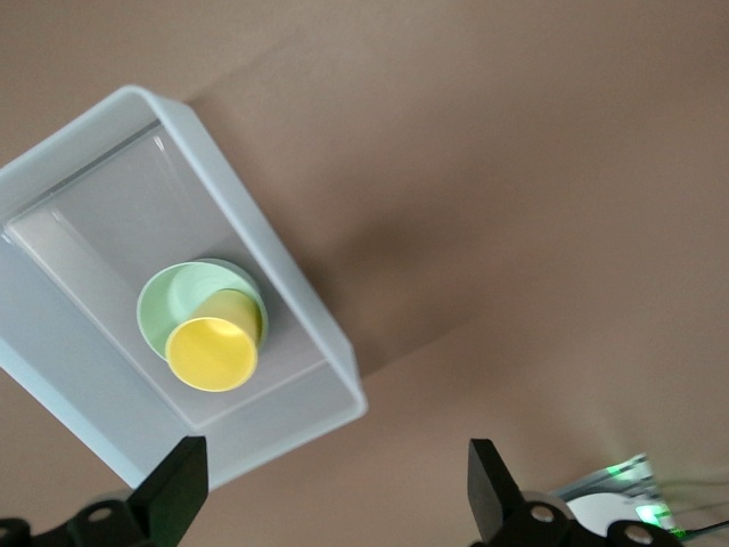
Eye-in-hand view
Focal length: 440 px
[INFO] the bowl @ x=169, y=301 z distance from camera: 17.9 inches
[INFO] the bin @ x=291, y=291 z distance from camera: 14.4 inches
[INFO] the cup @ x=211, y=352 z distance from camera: 15.6 inches
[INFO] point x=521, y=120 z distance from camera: 16.3 inches
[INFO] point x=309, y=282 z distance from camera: 18.2 inches
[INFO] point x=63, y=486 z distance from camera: 21.3 inches
